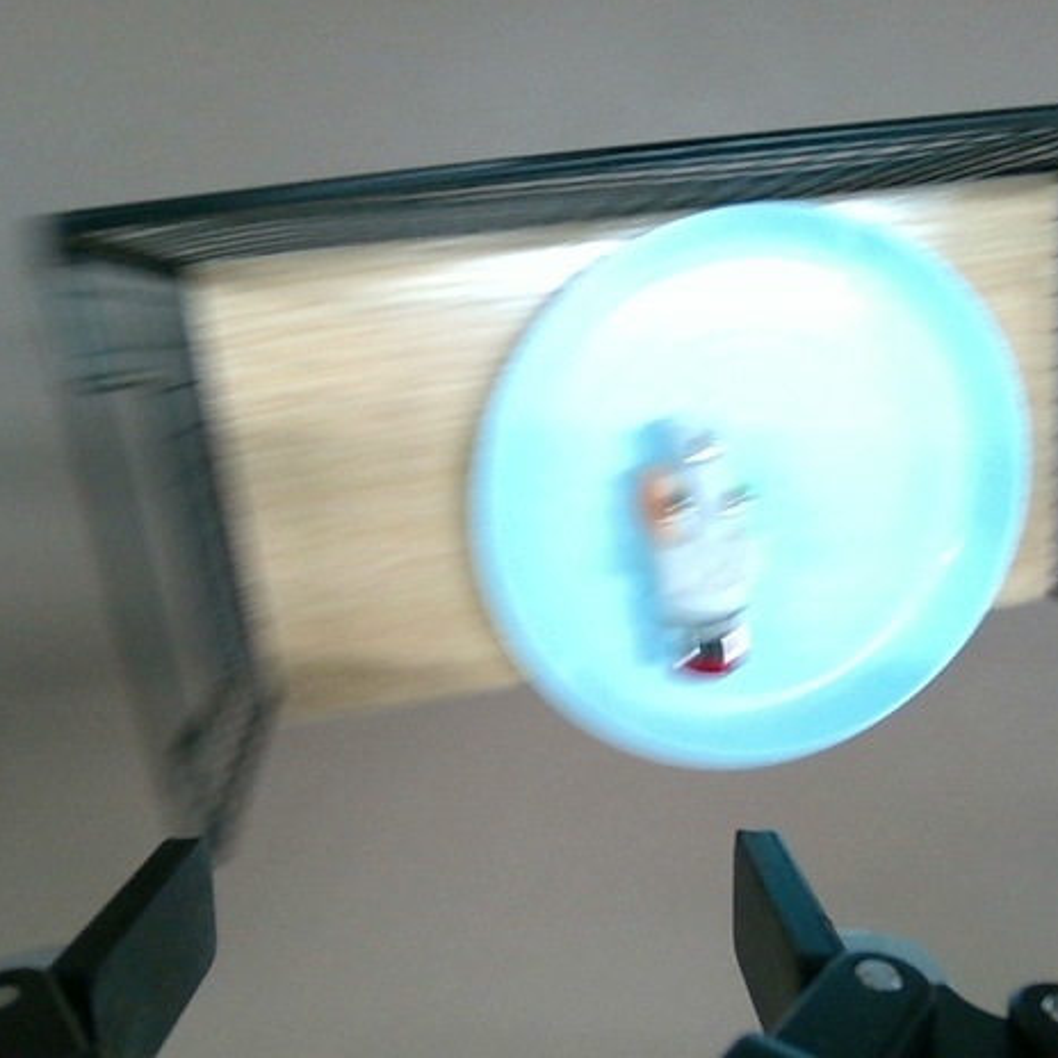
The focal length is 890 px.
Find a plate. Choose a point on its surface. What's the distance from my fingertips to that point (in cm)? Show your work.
Where the fingertips would meet: pixel (478, 854), depth ~ 16.4 cm
Plate: pixel (787, 327), depth ~ 28.8 cm
Ahead = object depth - fingertip depth = 28.8 - 16.4 = 12.4 cm
Right of the fingertips ~ 9.3 cm
Down from the fingertips ~ -12.5 cm
Total distance = sqrt(ahead**2 + right**2 + down**2) = sqrt(12.4**2 + 9.3**2 + (-12.5)**2) = 19.9 cm
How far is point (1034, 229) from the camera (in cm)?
29.7
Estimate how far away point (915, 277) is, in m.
0.28
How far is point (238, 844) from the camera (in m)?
0.48
